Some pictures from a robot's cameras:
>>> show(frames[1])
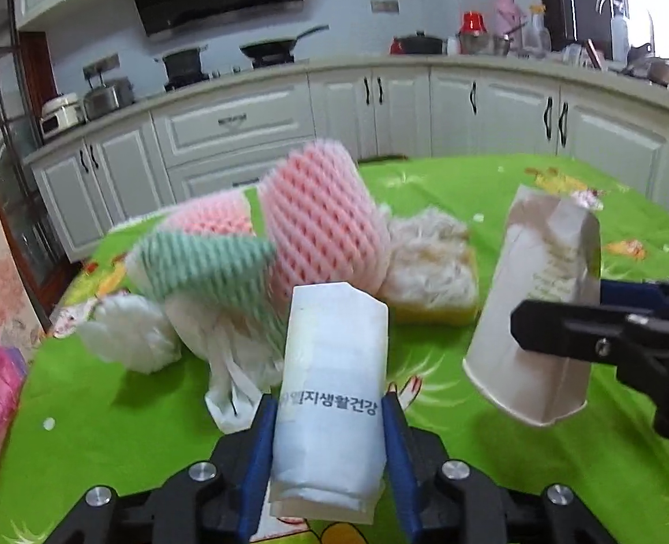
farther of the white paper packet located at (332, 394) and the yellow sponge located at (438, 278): the yellow sponge
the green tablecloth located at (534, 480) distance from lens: 126 mm
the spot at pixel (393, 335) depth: 216 mm
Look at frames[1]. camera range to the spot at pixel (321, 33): 1785 mm
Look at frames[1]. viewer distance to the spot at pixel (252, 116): 1512 mm
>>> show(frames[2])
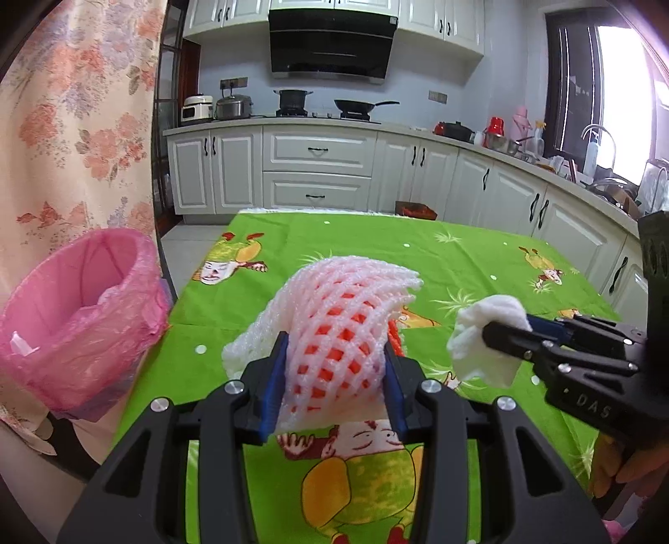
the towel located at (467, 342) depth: 146 mm
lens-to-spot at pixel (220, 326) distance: 244 mm
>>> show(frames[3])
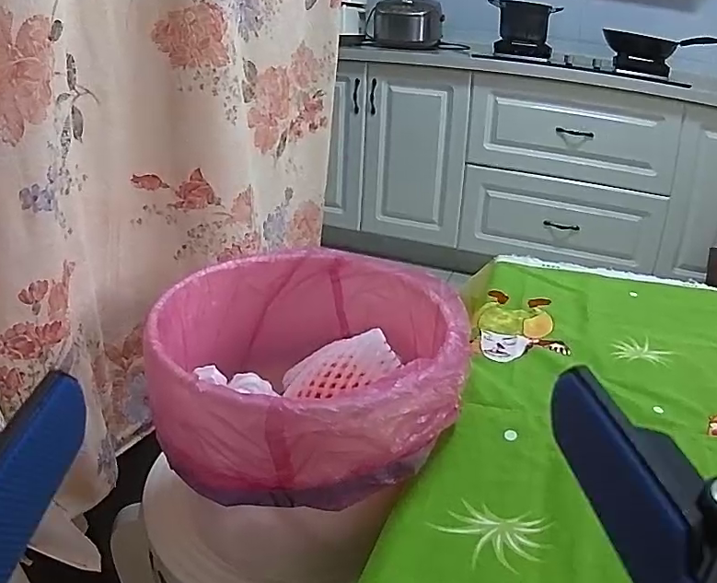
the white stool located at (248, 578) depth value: 440 mm
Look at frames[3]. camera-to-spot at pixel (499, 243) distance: 2001 mm
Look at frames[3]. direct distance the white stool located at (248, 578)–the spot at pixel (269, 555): 51 mm
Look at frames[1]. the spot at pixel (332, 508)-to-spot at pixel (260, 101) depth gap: 1396 mm
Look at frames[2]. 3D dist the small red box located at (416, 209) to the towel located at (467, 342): 1604 mm
